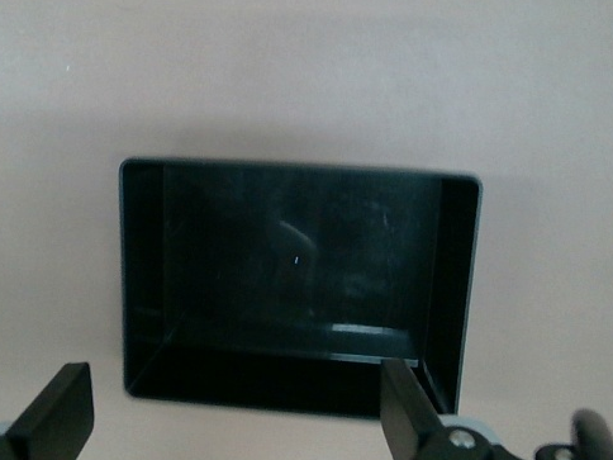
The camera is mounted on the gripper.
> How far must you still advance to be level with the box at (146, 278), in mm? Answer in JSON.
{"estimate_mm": 360}
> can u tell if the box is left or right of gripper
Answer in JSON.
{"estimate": "left"}
